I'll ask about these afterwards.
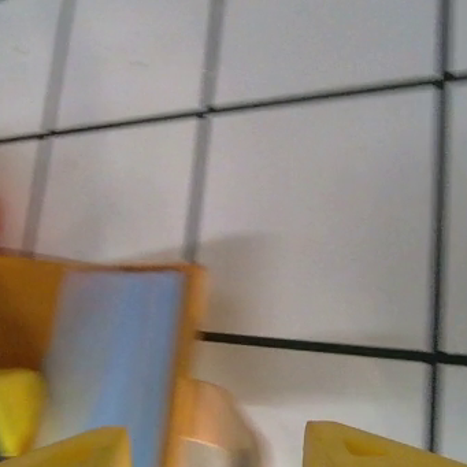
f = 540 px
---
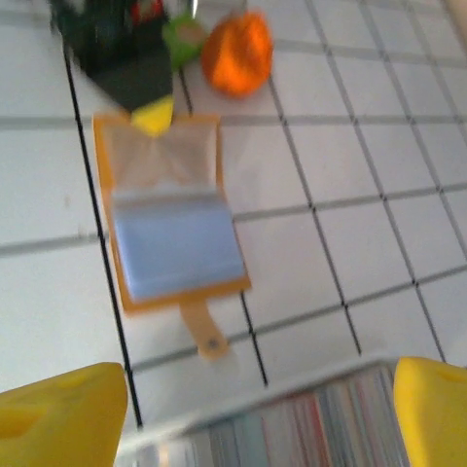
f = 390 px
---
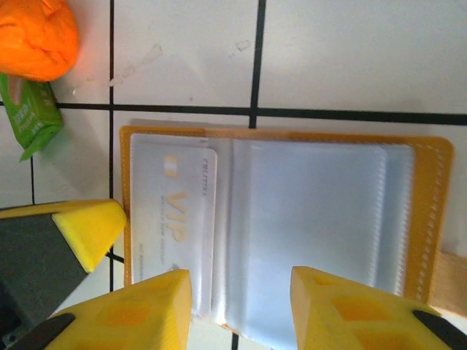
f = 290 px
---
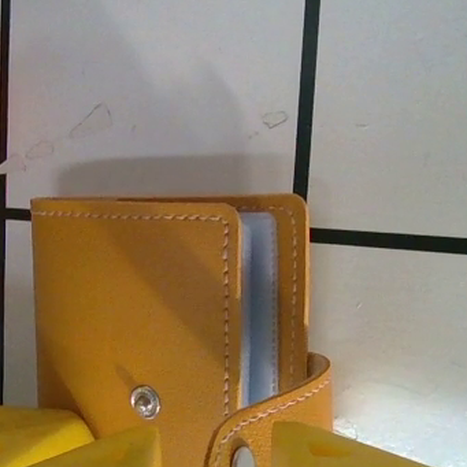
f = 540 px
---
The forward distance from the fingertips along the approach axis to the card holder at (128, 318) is 4.9 cm.
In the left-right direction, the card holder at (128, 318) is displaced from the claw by 2.1 cm left.
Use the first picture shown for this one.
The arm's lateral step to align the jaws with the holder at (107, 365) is 4.0 cm left.
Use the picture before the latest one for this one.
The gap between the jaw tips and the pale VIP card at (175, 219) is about 6.9 cm.
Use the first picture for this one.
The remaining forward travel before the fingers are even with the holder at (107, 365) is 10.6 cm.
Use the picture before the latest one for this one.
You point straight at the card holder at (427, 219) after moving 6.6 cm right and 1.4 cm up.
